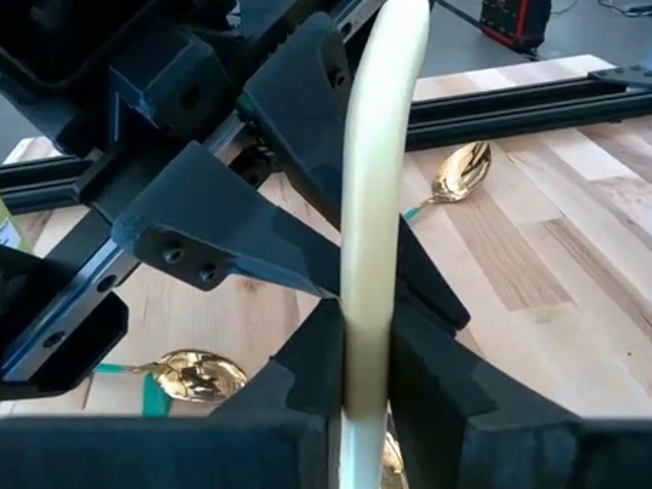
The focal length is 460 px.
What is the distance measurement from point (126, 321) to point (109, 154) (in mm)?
58

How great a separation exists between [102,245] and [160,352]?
179 mm

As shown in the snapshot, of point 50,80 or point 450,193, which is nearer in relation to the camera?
point 50,80

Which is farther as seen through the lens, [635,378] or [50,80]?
[635,378]

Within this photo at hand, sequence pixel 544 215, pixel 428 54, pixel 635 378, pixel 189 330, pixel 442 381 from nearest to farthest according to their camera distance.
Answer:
pixel 442 381 < pixel 635 378 < pixel 189 330 < pixel 544 215 < pixel 428 54

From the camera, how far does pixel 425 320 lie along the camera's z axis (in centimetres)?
9.4

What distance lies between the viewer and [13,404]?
27.0 cm

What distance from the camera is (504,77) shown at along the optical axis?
584mm

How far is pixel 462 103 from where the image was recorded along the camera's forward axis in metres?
0.497

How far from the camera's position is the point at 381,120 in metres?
0.087

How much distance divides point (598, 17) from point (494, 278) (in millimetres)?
3467

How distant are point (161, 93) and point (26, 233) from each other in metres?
0.370

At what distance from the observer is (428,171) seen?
0.426 meters

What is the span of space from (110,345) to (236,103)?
0.290 ft

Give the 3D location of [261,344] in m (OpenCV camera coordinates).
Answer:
(-0.040, 0.062, 0.289)

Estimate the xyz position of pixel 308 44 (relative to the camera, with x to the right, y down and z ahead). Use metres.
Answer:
(-0.004, -0.050, 0.115)

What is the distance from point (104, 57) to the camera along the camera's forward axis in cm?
11.1

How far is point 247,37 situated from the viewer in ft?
0.402

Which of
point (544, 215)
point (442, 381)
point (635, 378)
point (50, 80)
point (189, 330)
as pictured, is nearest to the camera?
point (442, 381)

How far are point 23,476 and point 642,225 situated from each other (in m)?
0.404

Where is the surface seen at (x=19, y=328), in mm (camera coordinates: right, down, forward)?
(-83, 23, 123)

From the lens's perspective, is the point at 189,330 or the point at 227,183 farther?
the point at 189,330

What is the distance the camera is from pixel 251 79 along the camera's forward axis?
0.113m
